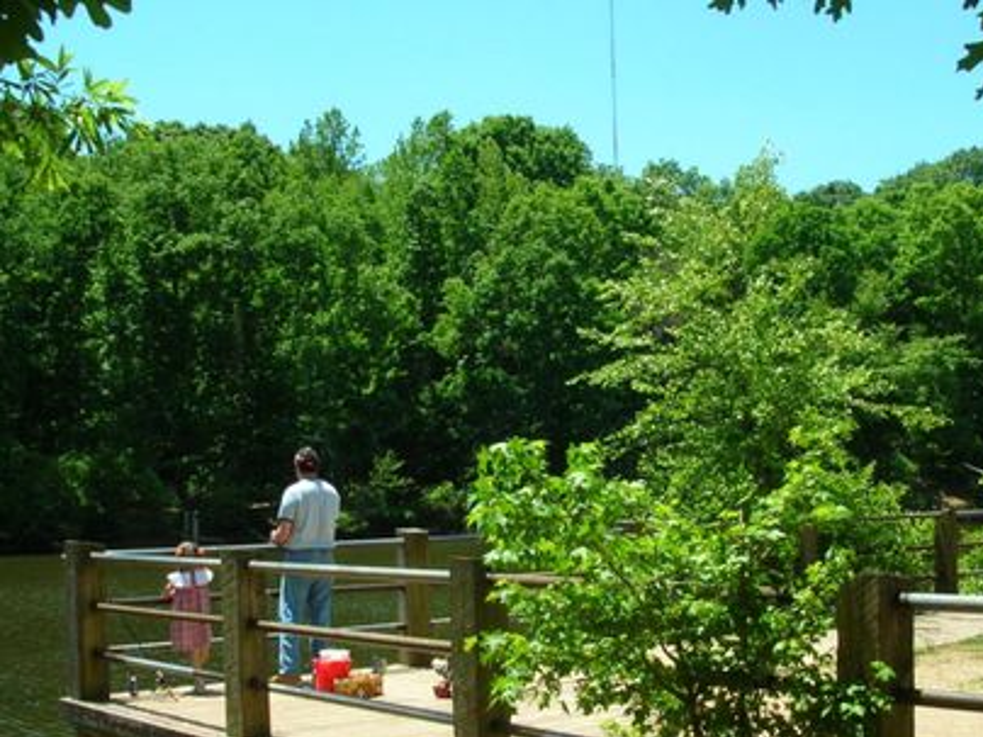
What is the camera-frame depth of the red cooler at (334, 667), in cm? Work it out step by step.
Edge pixels: (331, 647), (331, 692)
True size across the view: about 27.4 cm
Apparent size = 692 - 647 = 45 px
Focal length: about 1550 px
Distance from the camera = focal length * true size / apparent size = 1550 * 27.4 / 45 = 943.8 cm
